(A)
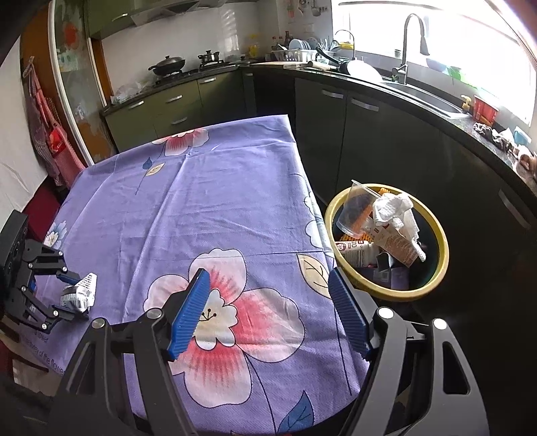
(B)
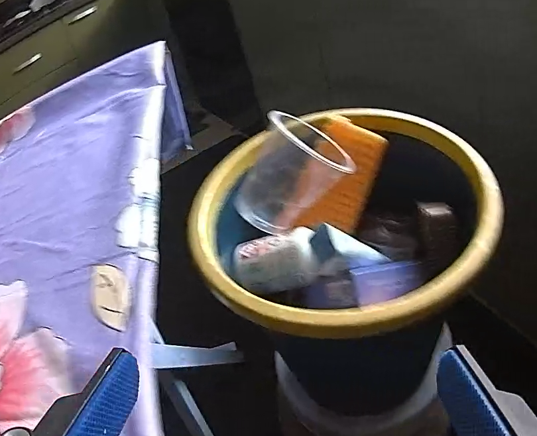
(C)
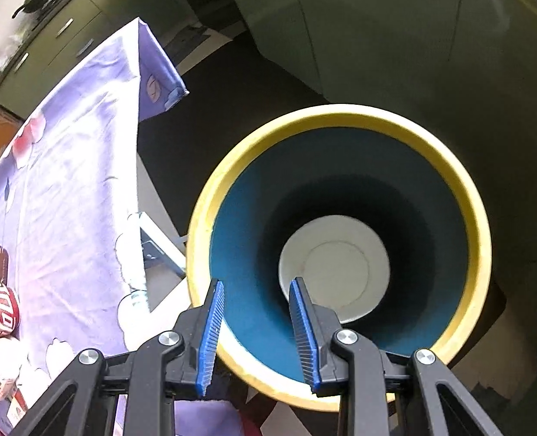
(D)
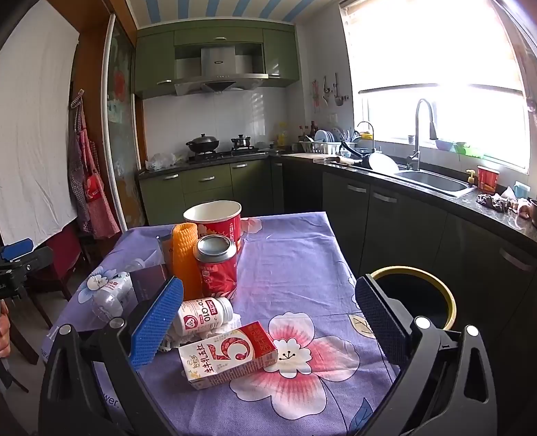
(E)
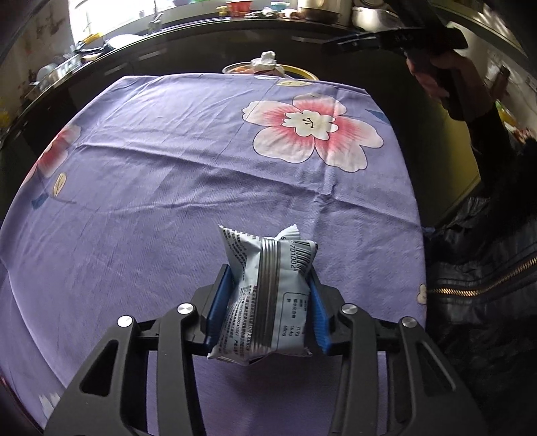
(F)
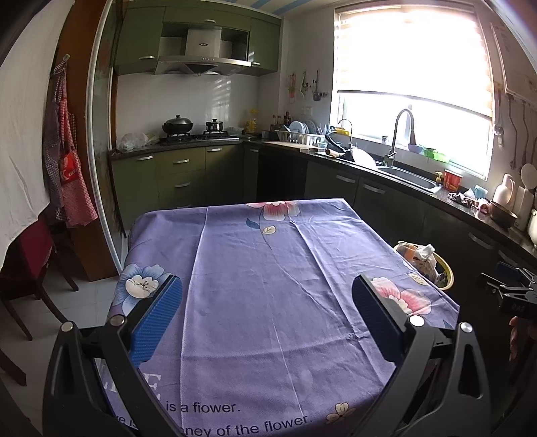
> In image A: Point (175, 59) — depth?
131.2 cm
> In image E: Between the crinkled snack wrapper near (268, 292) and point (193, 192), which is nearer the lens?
the crinkled snack wrapper near (268, 292)
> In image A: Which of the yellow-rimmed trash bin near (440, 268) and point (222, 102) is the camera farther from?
point (222, 102)
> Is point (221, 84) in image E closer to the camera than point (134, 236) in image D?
yep
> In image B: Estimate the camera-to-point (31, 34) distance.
148.2 cm
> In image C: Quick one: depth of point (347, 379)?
6.3 cm
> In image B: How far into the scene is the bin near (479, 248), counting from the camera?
22.8 cm
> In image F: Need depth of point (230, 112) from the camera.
217.8 cm
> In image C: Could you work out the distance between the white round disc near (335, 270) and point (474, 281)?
17.9 cm
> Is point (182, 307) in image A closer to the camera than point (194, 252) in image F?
yep
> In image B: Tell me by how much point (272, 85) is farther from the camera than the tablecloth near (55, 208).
83.8 cm
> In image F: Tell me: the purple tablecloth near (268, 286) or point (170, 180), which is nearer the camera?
the purple tablecloth near (268, 286)
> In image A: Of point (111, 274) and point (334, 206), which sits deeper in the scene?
point (334, 206)
